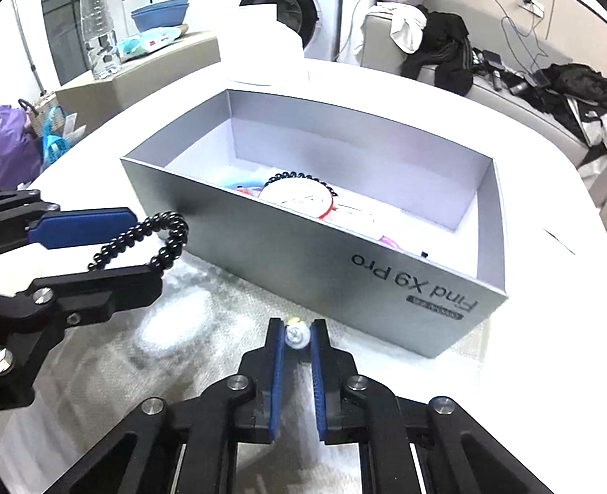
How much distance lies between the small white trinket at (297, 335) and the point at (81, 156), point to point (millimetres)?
322
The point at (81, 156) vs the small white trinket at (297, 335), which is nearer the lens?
small white trinket at (297, 335)
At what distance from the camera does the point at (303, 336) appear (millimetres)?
114
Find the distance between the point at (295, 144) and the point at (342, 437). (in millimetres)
163
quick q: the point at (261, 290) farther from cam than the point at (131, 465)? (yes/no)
yes
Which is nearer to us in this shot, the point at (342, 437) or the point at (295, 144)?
point at (342, 437)
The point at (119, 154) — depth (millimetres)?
232
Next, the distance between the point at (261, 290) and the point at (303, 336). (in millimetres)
40
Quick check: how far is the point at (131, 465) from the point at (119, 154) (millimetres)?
284
